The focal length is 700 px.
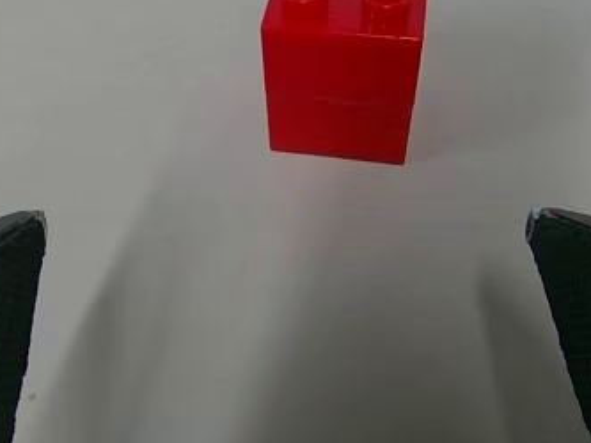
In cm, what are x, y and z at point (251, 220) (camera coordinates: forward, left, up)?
(13.7, 0.9, 0.0)

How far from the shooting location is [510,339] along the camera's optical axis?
0.122m

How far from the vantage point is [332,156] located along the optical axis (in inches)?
5.70

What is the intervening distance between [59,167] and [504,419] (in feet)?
0.316

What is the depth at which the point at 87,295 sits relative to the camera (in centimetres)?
12.9

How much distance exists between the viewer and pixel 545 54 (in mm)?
158

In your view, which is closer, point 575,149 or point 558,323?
point 558,323

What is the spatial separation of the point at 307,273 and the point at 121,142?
50mm

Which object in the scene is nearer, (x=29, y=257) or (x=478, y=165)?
(x=29, y=257)

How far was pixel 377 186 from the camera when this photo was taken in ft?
0.463

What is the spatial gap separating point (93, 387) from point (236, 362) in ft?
0.081

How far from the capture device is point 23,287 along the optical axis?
0.089 meters

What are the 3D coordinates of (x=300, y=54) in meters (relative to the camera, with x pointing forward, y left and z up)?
(0.122, -0.001, 0.029)

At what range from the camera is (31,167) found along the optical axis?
0.145m

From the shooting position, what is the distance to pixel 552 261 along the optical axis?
0.099 m

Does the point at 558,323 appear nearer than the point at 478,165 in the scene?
Yes

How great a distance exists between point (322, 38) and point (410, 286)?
0.046 metres
